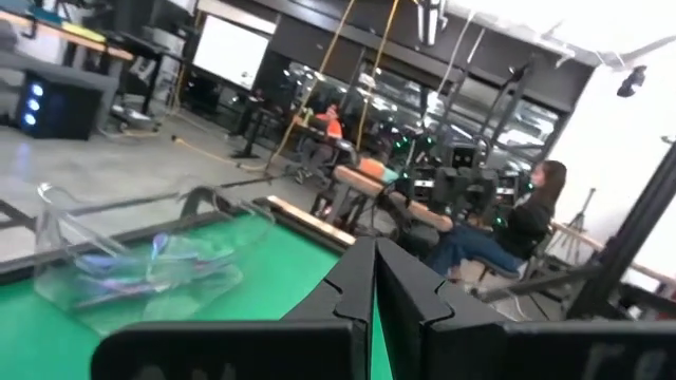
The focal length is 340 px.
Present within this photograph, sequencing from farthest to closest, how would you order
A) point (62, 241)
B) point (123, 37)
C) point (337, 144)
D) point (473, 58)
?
point (473, 58) → point (337, 144) → point (123, 37) → point (62, 241)

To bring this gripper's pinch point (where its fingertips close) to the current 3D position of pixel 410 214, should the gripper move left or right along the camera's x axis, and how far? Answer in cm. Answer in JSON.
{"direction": "right", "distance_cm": 15.9}

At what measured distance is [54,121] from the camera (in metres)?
2.63

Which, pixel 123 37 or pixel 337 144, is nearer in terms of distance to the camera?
pixel 123 37

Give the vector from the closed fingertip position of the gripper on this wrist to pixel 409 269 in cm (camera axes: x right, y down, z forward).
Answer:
(0.6, -0.1, -2.9)

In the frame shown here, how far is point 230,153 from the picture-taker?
4.56 meters

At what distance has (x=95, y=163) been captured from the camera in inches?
102.92

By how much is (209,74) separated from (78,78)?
2835 mm

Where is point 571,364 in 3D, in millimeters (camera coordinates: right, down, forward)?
(25, 18, 36)

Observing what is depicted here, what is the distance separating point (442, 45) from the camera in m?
4.94

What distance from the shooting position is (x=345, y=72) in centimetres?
510.6

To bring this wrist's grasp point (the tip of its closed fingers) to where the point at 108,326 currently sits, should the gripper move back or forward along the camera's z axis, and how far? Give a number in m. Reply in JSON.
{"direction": "forward", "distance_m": 0.233}

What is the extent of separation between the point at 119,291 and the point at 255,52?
5.49m

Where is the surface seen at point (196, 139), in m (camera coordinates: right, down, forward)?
(-1.886, -0.698, 4.445)

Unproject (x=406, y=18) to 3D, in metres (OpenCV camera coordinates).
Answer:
(0.941, -2.552, 4.958)

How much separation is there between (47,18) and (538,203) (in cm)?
374.2

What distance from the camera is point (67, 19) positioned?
2.88m

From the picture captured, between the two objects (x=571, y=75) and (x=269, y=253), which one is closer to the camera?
(x=269, y=253)

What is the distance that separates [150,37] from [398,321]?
4439 mm

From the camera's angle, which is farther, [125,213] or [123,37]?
[123,37]

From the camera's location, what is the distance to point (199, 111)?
5579 mm

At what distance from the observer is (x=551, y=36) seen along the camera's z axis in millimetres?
4463

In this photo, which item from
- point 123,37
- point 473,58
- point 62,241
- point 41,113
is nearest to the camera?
point 62,241

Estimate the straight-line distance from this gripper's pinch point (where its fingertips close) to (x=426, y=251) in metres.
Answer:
0.71

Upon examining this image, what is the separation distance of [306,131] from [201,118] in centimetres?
226.6

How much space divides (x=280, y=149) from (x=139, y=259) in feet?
15.62

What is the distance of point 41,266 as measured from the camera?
13.94 inches
